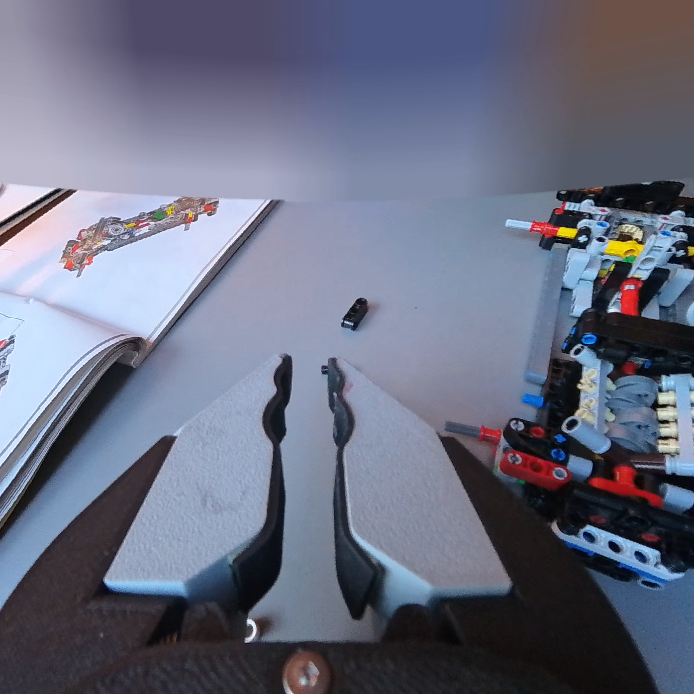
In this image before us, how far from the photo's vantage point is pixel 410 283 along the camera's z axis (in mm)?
277

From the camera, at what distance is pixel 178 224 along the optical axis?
0.331 meters

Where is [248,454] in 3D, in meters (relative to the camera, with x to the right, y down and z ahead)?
(-0.022, 0.024, 0.086)

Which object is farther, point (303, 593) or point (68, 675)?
point (303, 593)

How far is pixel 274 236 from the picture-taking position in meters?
0.321

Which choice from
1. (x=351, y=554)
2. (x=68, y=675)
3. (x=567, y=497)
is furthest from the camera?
(x=567, y=497)

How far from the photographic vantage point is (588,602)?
0.061 metres

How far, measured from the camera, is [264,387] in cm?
11.0

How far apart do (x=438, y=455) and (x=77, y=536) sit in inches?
2.90

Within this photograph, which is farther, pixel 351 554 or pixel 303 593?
pixel 303 593

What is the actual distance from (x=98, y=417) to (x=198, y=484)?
6.71 inches

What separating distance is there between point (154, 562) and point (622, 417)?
0.577 ft

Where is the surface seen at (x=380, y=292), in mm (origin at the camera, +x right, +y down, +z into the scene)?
(20, -34, 272)

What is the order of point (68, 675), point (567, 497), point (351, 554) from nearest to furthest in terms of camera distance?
1. point (68, 675)
2. point (351, 554)
3. point (567, 497)

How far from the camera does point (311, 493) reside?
0.177 meters

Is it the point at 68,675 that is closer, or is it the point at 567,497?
the point at 68,675

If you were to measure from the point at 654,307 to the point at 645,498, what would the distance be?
0.133 m

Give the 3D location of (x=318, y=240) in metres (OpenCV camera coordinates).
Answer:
(-0.024, -0.079, 0.315)

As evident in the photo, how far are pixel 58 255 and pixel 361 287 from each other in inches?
9.42

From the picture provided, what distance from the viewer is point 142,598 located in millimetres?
55

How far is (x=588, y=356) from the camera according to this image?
18.1cm

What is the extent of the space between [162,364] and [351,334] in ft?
0.380

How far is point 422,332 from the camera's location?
0.246 meters
